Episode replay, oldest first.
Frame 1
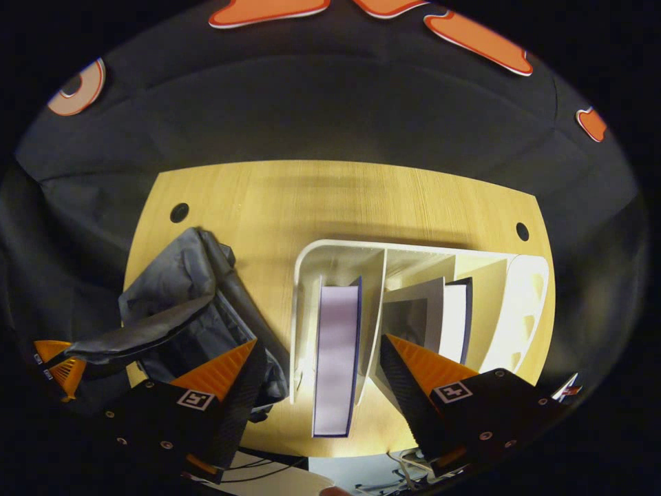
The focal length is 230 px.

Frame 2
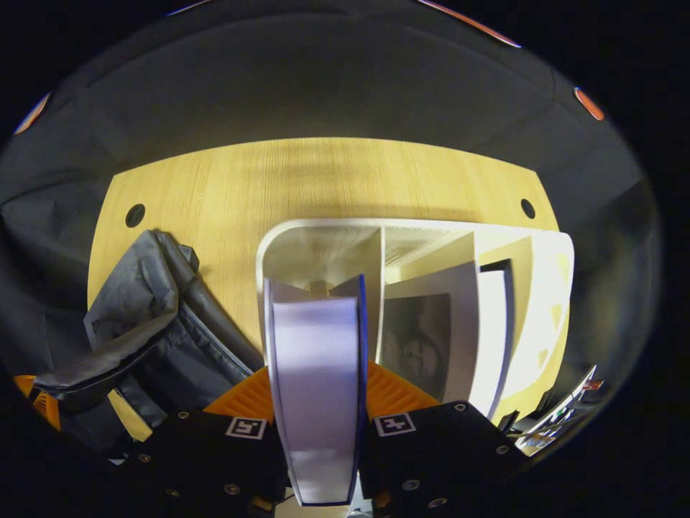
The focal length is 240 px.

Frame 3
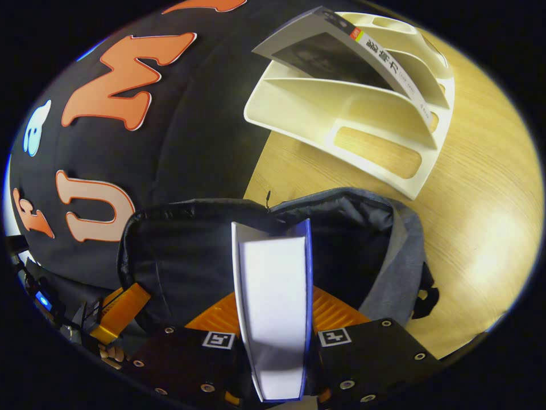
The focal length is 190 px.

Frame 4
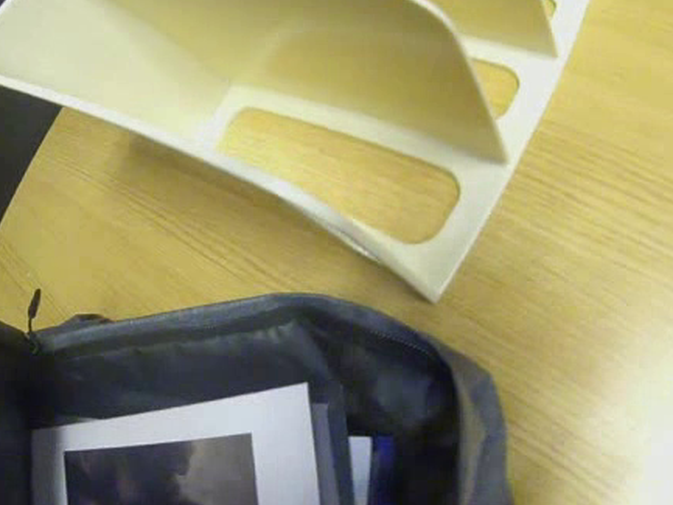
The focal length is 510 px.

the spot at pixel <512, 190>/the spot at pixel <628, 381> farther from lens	spot at pixel <512, 190>
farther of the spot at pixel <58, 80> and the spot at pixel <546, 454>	spot at pixel <58, 80>
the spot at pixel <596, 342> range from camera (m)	0.215
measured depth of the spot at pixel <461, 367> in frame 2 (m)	0.107
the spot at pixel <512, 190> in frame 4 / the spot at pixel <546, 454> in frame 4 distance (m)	0.151
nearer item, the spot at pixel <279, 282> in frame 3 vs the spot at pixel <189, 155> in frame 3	spot at pixel <279, 282> in frame 3
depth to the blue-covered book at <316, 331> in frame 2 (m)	0.089
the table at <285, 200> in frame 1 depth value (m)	0.457
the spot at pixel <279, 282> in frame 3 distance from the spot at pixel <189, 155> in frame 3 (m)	0.530
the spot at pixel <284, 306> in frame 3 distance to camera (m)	0.078
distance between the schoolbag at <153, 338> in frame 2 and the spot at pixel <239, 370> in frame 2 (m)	0.153
